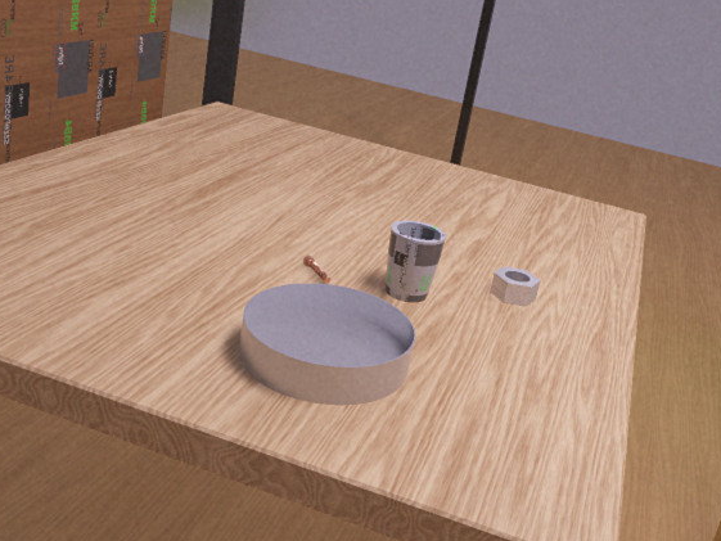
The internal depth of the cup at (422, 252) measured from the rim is 55mm.
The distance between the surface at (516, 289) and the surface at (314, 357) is 234mm.
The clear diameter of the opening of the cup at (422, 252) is 39mm.
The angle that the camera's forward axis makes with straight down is 66°.
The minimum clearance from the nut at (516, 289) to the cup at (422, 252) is 64mm.
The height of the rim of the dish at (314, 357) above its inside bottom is 22mm.
